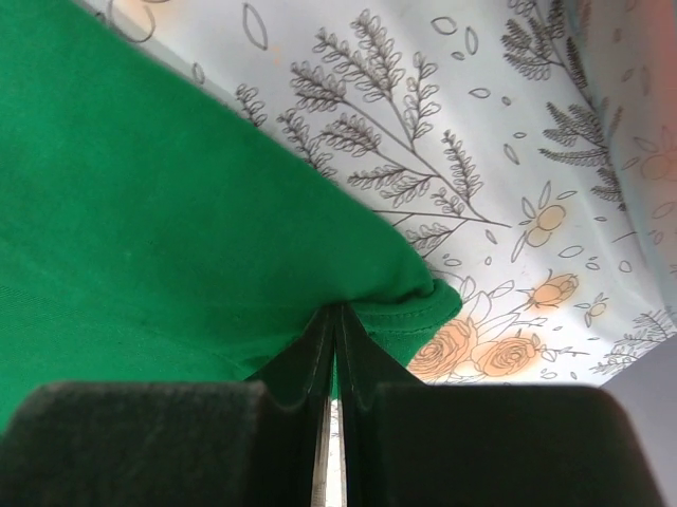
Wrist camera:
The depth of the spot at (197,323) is 137 millimeters.
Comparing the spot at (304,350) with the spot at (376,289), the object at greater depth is the spot at (376,289).
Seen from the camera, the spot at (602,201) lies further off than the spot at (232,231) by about 24 millimeters.
